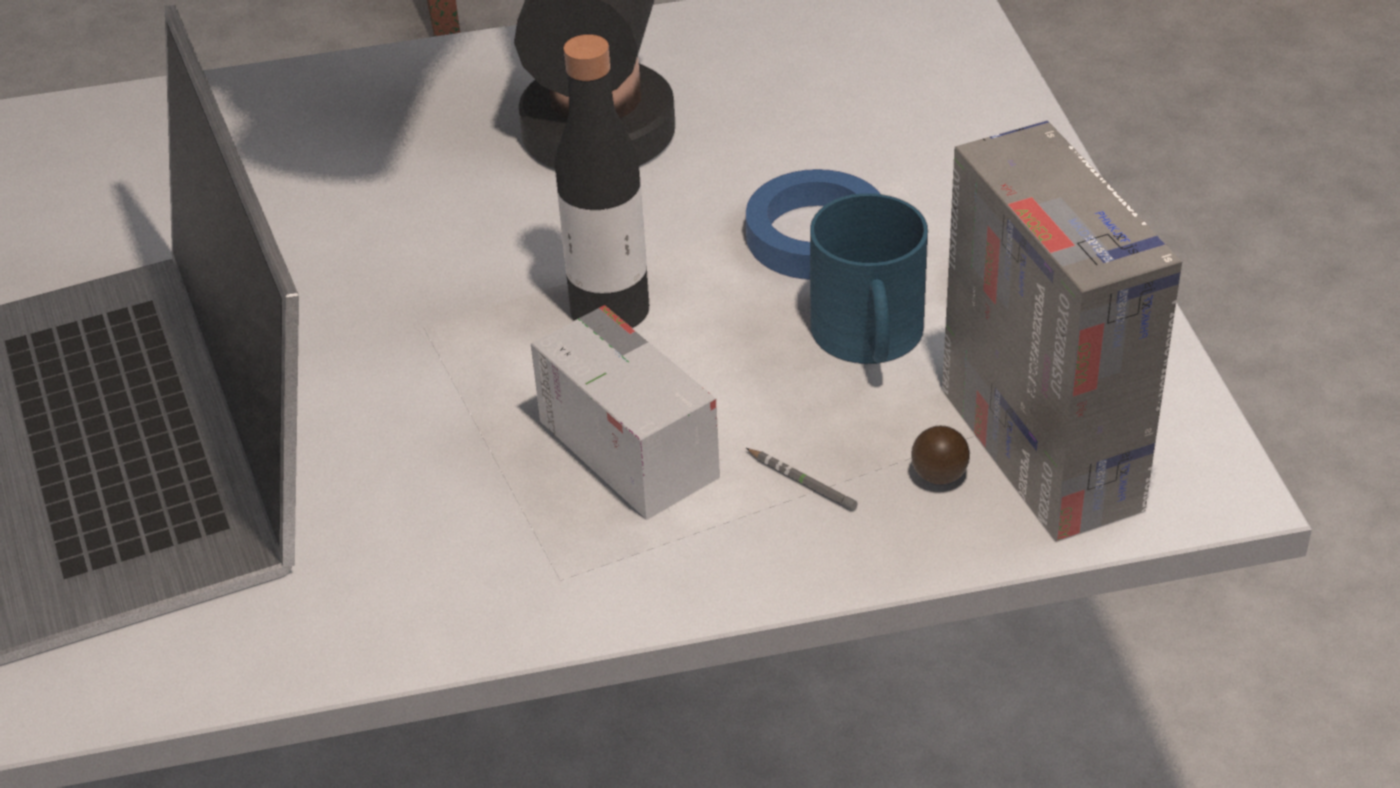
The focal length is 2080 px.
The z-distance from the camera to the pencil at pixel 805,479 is 1.41 meters.
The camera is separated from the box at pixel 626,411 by 1.37 meters.
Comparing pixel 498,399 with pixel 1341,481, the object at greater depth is pixel 1341,481.
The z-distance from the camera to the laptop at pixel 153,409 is 1.48 meters.
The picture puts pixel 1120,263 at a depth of 1.24 meters.
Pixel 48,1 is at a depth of 3.15 meters.
